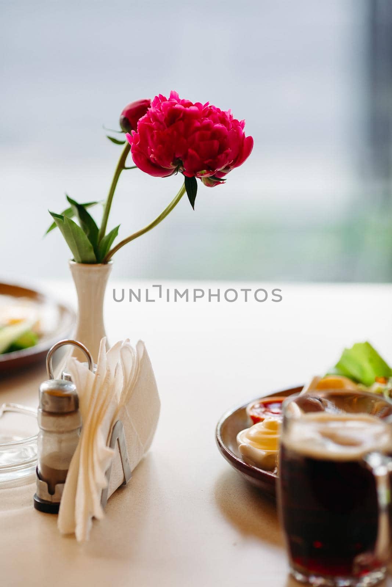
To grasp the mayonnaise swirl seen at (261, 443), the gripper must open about three centimetres.
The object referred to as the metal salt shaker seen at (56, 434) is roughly eleven centimetres long.
